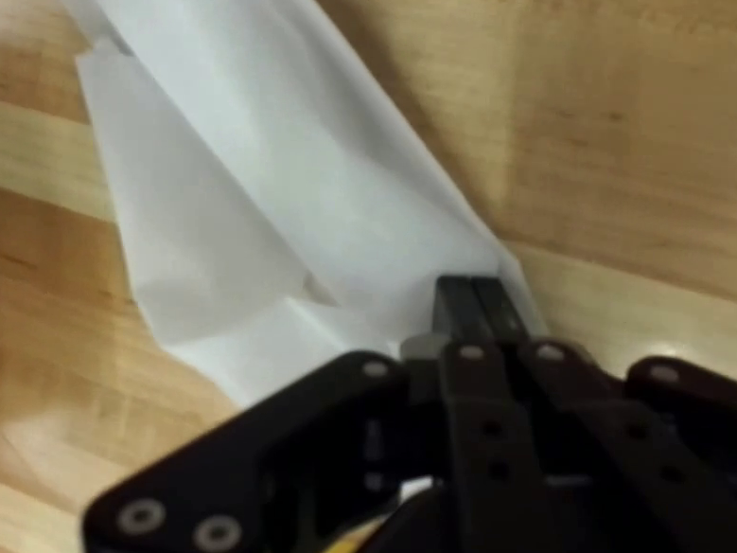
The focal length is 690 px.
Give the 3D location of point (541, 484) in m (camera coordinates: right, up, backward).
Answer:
(0.022, -0.026, -0.089)

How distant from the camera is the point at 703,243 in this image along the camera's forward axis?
156mm

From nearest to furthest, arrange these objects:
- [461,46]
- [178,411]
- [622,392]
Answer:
[622,392], [461,46], [178,411]

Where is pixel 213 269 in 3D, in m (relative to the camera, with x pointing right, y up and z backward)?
(-0.042, 0.002, -0.187)

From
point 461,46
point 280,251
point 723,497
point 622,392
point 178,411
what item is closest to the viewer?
point 723,497

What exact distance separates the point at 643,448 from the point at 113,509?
7.0 centimetres

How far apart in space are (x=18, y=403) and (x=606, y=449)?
20.0 cm

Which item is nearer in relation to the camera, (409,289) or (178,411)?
(409,289)

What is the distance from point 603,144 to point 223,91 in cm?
9.2

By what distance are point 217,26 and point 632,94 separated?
9.8 centimetres

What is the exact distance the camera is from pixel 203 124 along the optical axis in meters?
0.179

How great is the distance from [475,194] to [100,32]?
0.357 ft

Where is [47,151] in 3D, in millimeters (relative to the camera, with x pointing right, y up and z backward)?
(-93, 36, -198)

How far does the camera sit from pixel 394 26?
0.161m

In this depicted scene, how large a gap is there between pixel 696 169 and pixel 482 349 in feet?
0.219

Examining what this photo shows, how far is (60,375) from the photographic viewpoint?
0.722 feet

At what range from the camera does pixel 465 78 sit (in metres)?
0.160

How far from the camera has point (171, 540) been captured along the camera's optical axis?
0.271 feet

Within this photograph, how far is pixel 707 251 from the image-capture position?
0.157 meters

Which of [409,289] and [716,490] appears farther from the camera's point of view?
[409,289]

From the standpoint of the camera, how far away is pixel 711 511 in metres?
0.083

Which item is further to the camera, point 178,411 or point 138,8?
point 178,411

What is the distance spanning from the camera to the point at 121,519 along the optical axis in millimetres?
85
